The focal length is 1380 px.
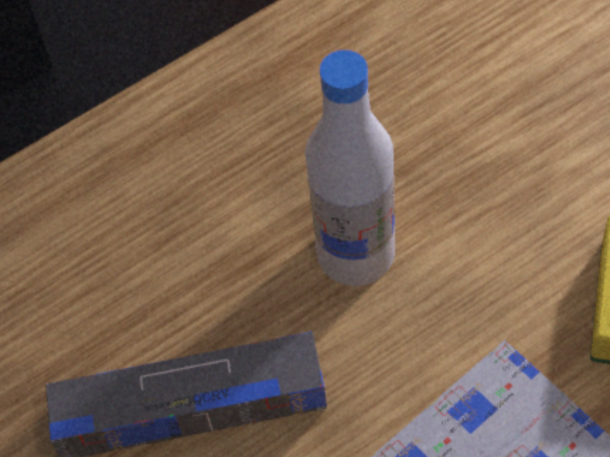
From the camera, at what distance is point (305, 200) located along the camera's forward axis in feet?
3.55

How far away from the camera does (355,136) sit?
0.90 m

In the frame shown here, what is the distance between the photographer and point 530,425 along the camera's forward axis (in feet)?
3.21

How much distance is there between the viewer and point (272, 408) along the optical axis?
3.194 ft

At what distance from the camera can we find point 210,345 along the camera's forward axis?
3.359ft

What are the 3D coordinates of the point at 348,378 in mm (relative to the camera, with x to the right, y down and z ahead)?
(32, 109, 1004)

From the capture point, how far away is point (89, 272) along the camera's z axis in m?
1.06

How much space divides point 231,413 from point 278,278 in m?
0.13

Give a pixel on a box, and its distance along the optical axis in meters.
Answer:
(184,396), 0.963 meters

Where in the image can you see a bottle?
(350, 177)

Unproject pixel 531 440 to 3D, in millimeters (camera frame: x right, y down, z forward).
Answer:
(158, 148, 971)

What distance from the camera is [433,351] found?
1.01 m

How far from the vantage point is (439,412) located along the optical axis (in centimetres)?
98.6
